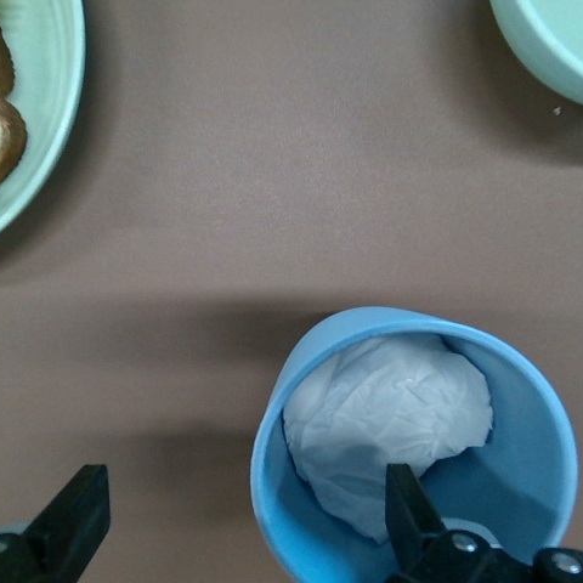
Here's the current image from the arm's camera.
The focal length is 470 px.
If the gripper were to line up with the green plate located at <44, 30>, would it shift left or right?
left
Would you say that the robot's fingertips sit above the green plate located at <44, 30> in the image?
no
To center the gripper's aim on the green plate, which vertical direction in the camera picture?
up
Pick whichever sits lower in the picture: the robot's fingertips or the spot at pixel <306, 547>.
the spot at pixel <306, 547>
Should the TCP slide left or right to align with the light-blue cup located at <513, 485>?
right
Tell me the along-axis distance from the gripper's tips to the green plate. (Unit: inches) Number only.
1.9
